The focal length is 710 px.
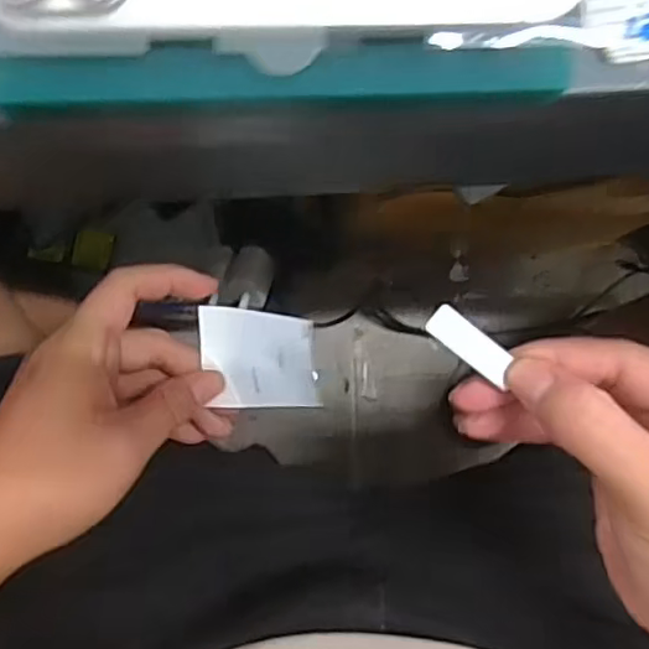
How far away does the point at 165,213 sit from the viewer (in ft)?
2.236

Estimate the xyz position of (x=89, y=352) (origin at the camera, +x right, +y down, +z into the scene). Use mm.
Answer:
(-107, 12, 317)

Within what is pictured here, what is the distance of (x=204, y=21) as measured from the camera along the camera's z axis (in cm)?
18.2

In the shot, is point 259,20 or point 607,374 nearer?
point 259,20

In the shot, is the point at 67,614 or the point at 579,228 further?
the point at 579,228

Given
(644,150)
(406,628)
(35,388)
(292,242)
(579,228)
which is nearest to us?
(35,388)

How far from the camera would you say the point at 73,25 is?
17.9 centimetres

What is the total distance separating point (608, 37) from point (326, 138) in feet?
1.525

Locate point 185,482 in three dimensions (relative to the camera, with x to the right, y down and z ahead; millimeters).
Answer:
(-94, 105, 479)

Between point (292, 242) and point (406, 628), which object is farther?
point (292, 242)

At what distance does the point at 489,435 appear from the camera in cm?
30.3

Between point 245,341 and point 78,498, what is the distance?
0.417 feet

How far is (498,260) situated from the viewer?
0.936m

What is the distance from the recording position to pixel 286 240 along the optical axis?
2.251 feet

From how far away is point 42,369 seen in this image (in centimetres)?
31.2

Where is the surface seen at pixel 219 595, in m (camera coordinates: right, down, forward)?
(-0.059, 0.149, 0.401)

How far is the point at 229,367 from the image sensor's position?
1.251 feet

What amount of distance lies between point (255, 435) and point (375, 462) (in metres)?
0.159

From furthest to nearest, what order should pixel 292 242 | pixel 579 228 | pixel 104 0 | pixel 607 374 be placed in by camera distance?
pixel 579 228 → pixel 292 242 → pixel 607 374 → pixel 104 0

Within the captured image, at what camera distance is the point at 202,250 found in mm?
693

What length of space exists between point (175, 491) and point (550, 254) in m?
0.633

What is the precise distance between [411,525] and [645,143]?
0.390m

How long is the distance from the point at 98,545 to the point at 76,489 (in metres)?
0.121
